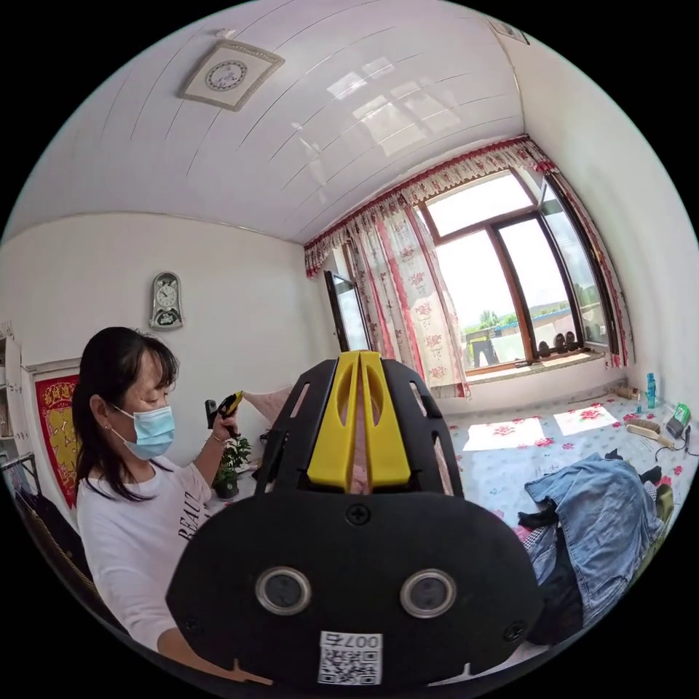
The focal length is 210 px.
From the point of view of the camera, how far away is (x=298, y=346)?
10.065 feet

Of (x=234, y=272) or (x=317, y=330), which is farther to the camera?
(x=317, y=330)

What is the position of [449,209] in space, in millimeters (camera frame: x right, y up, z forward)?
(1495, 2151, 2338)

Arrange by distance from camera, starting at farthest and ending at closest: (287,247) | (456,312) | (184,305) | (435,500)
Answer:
(287,247) → (456,312) → (184,305) → (435,500)

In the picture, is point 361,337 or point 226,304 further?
point 361,337

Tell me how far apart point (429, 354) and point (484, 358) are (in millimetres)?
761

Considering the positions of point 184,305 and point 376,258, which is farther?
point 376,258

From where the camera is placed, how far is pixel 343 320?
2805mm

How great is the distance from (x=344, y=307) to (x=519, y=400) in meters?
2.641

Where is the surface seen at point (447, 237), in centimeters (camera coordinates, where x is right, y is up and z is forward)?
(140.7, 167.9, 241.3)

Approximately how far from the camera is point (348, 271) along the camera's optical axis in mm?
3168

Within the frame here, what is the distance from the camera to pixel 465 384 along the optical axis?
2233 mm

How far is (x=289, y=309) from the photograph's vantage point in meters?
3.079

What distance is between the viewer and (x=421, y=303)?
2.520 m

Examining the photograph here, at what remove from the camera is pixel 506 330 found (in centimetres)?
215.5

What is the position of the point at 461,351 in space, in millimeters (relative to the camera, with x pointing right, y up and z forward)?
(1390, 62, 2274)

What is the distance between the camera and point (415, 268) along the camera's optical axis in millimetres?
2524

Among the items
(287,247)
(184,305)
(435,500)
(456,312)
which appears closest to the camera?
(435,500)

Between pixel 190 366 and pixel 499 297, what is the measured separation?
12.467ft

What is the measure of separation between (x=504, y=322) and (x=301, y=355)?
2892mm

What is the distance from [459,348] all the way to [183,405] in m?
3.198

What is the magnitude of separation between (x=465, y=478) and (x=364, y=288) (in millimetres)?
2665

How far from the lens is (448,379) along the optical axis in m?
2.371
